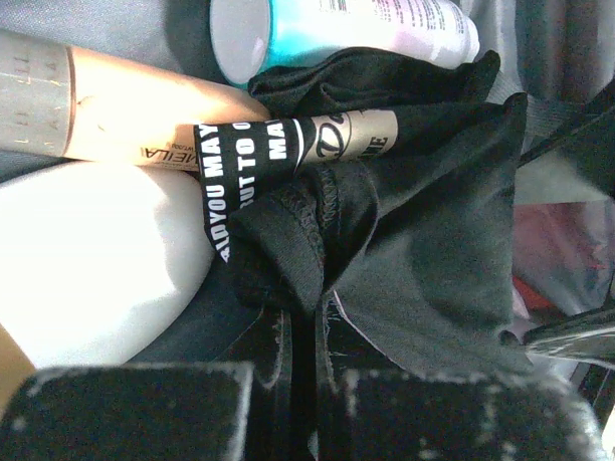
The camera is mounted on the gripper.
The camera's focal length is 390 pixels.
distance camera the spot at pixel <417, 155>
15.4cm
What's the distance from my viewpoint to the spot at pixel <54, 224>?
11.2cm
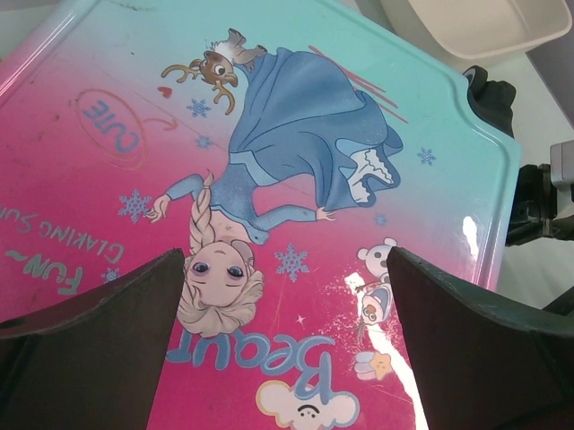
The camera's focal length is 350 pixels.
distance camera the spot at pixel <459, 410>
9.2cm
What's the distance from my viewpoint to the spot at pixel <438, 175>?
28.4cm
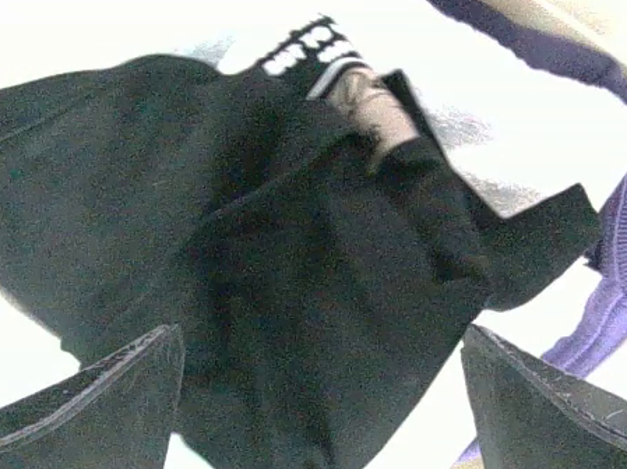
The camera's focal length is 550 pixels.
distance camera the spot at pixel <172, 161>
20.0cm
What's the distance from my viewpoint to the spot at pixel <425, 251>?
18.8cm
